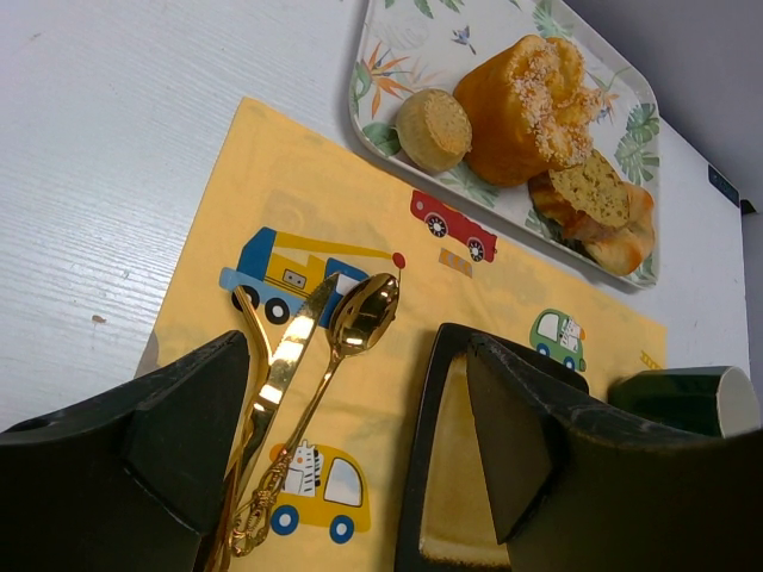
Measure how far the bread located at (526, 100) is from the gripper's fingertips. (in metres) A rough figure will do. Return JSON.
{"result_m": 0.30}

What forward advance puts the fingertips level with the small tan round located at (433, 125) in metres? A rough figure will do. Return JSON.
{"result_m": 0.25}

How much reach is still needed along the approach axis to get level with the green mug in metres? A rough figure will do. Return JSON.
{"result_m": 0.10}

